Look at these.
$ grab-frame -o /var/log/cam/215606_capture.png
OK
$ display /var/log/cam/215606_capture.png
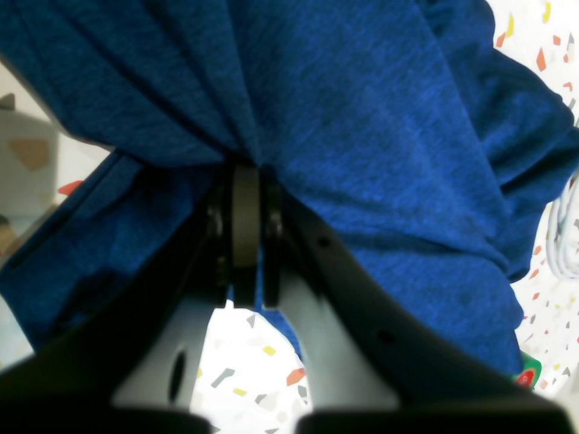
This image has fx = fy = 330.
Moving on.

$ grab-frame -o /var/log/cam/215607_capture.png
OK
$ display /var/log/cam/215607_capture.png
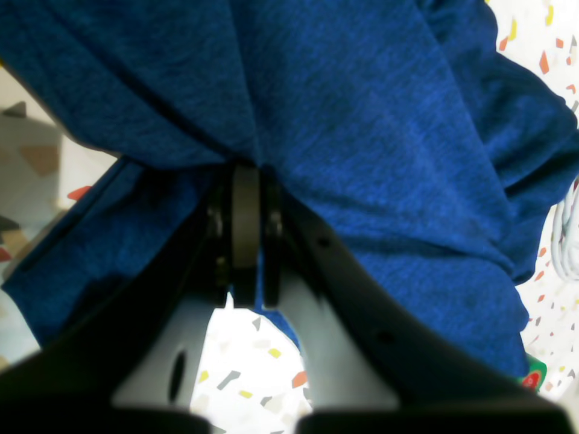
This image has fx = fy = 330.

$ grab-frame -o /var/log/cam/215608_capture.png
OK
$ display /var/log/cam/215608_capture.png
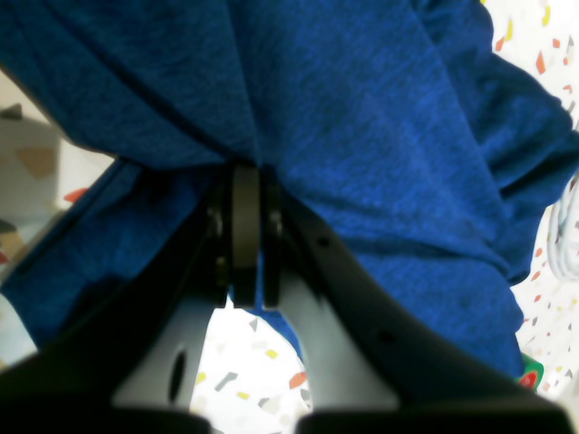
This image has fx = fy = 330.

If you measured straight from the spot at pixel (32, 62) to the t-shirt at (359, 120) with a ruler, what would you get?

Around 4.7 inches.

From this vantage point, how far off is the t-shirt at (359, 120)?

Around 5.4 inches.

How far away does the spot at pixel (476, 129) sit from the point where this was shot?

Around 7.1 inches.

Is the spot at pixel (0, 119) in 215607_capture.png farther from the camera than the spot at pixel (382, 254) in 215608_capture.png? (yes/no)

No.

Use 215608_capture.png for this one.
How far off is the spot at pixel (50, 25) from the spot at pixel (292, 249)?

Around 4.2 inches.

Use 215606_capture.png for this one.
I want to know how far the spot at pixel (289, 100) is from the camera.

Around 4.6 inches.

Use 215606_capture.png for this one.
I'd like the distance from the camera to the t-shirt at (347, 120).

Around 4.8 inches.

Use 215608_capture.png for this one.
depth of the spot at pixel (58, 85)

Around 4.2 inches.

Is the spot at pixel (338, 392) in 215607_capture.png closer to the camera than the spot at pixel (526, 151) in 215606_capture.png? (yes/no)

Yes.

